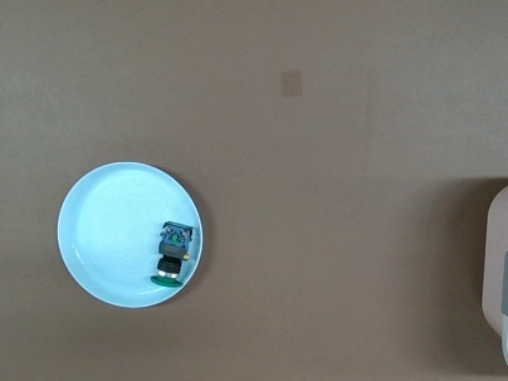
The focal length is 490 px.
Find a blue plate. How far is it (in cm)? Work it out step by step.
Pixel: (115, 211)
Opposite edges: (130, 162), (130, 307)
Span in the image = 307 - 162 = 145 px
Real span: about 18.4 cm
Distance = focal length * real span / span in the image = 490 * 18.4 / 145 = 62.2 cm
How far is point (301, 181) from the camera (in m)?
0.607
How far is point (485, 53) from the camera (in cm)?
57.3
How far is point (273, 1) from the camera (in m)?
0.575
